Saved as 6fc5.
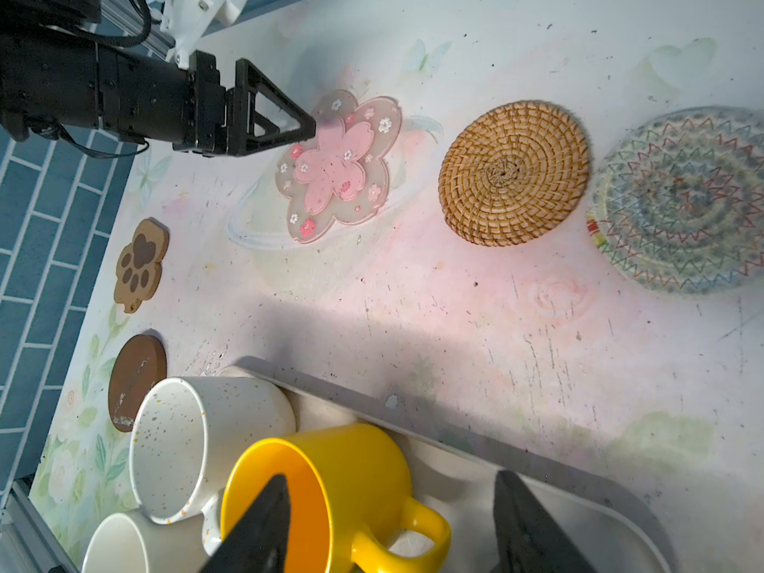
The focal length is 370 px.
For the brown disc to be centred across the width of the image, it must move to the right.
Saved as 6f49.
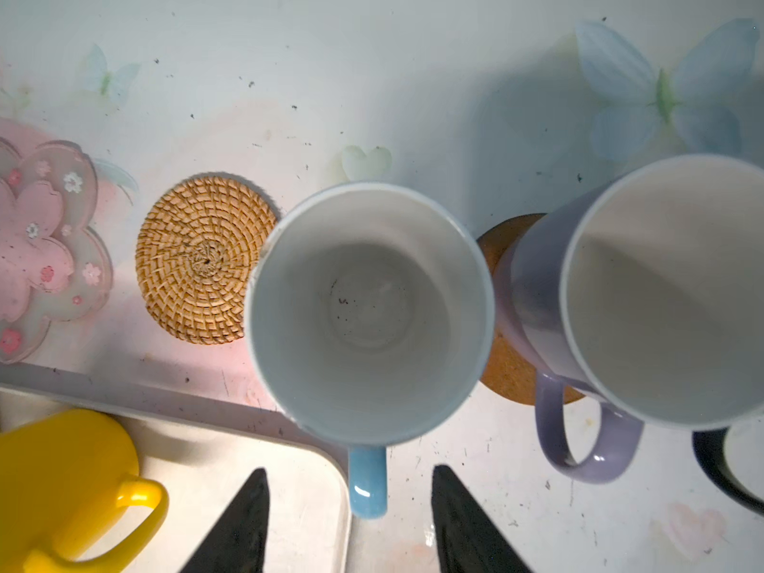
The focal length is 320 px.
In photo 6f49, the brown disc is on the right.
